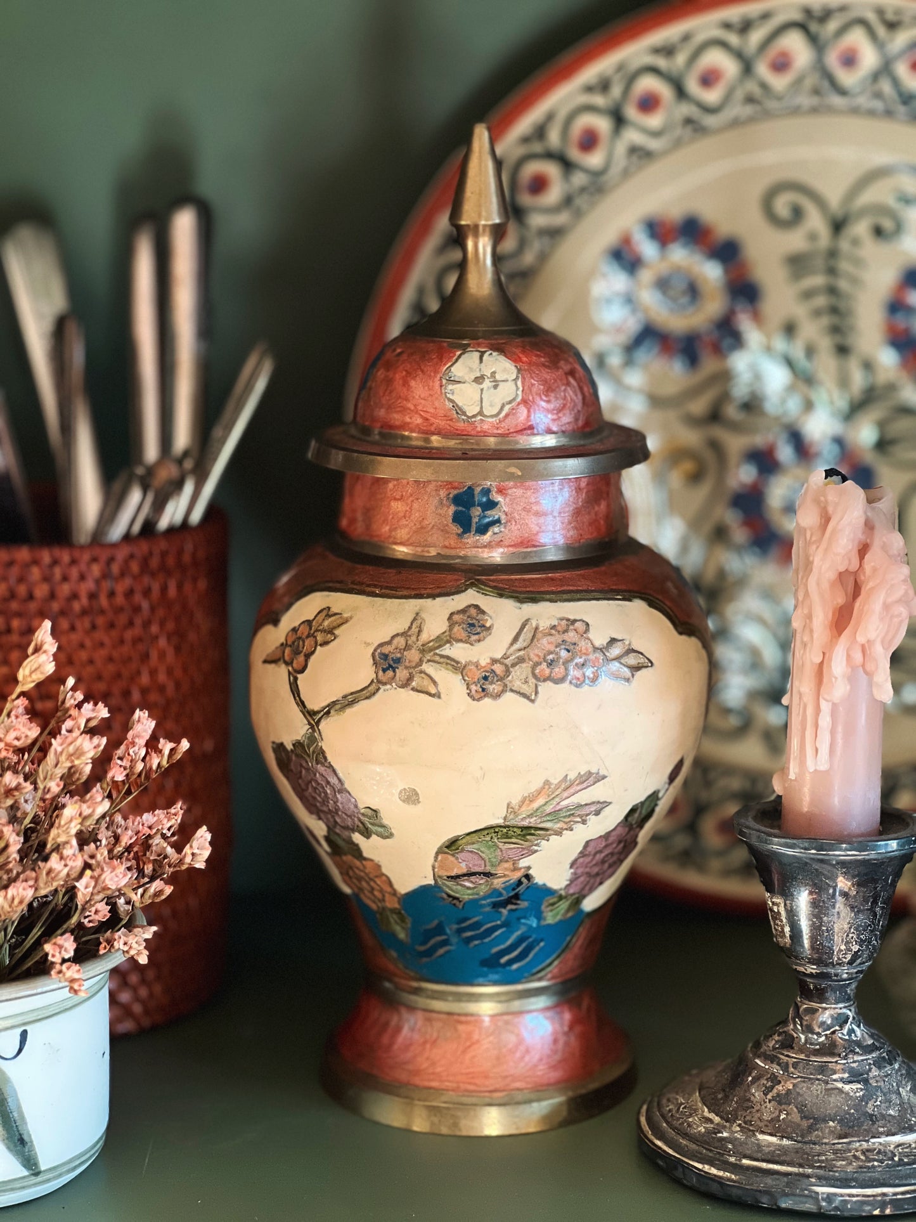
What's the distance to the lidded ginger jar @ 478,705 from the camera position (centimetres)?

about 57.7cm

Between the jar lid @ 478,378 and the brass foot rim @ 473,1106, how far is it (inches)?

about 6.9in

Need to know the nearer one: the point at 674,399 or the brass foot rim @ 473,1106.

the brass foot rim @ 473,1106

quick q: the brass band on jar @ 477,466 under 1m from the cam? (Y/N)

Y

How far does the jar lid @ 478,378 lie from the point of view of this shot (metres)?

about 0.595m

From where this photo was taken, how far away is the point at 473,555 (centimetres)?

about 59.8cm

